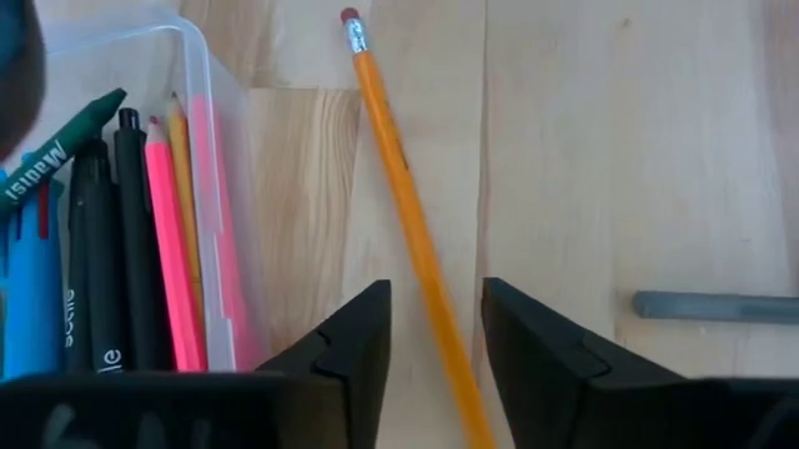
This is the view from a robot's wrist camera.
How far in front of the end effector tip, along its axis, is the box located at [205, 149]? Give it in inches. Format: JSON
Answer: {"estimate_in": 1.6}
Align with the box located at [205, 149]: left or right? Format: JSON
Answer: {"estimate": "left"}
